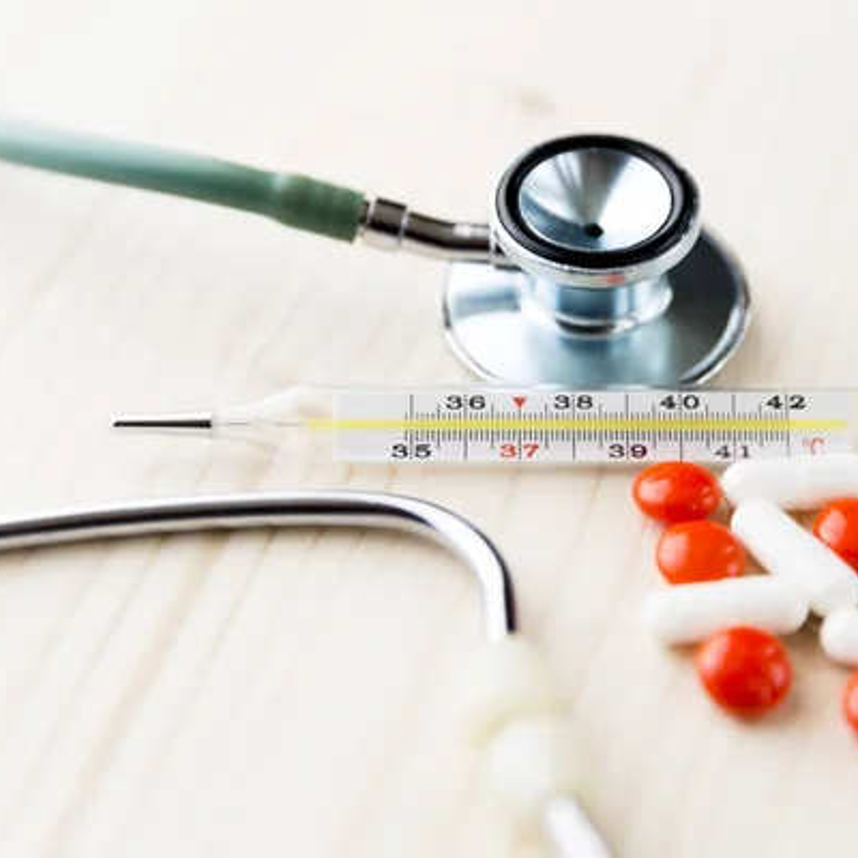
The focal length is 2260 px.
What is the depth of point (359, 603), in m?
0.283
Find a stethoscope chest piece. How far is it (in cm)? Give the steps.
Position in the image: (597, 273)
Endpoints: (447, 279), (741, 269)
Span in the image = sqrt((741 - 447)^2 + (279 - 269)^2) = 294 px
Actual span ≈ 4.0 cm
Distance = focal length * actual span / span in the image = 2260 * 4.0 / 294 = 30.7 cm
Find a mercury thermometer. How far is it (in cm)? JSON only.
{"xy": [610, 425], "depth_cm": 30.0}
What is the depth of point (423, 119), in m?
0.343
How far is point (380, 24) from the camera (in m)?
0.358
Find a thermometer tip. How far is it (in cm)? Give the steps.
Position in the image: (166, 423)
Endpoints: (110, 423), (213, 423)
Span in the image = 213 - 110 = 103 px
Actual span ≈ 1.3 cm
Distance = focal length * actual span / span in the image = 2260 * 1.3 / 103 = 28.5 cm
